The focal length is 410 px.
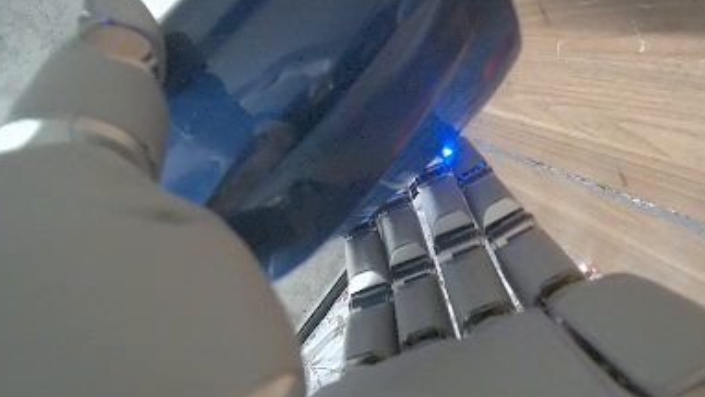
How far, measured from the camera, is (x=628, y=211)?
351mm

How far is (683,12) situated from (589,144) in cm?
15.8

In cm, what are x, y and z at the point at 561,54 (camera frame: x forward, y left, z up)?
(25.8, -13.6, 8.5)

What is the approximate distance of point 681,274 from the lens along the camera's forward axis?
1.197 ft

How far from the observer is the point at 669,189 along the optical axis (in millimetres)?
274

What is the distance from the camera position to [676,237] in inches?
12.53

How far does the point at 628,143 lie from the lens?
27.1 cm

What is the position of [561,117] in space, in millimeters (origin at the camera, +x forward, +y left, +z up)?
(315, -168, 59)

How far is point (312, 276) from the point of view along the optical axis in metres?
1.13

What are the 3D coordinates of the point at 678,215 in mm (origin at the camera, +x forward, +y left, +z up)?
(291, -256, -11)

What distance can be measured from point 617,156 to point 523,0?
5.29 inches

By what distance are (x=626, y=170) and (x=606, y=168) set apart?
0.078 feet

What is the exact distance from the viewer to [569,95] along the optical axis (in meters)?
0.28

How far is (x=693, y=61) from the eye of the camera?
18.1 cm

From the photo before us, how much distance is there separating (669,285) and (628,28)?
346 mm

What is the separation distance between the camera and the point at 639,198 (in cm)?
31.8
